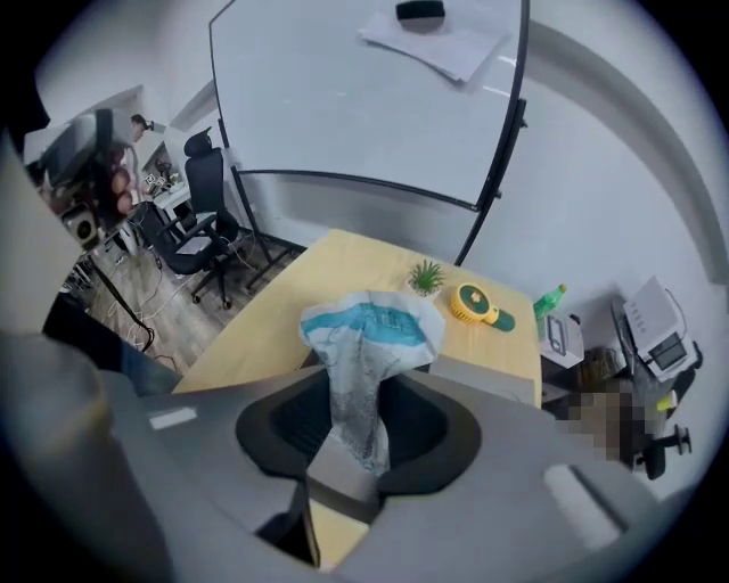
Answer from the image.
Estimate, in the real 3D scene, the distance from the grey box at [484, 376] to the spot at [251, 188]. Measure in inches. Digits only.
72.7
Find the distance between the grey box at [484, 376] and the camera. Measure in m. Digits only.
0.197
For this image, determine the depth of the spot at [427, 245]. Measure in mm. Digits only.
924
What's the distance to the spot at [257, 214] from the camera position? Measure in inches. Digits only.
57.5
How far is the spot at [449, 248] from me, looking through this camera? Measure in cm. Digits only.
87.3
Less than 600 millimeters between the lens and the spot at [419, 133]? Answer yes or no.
yes
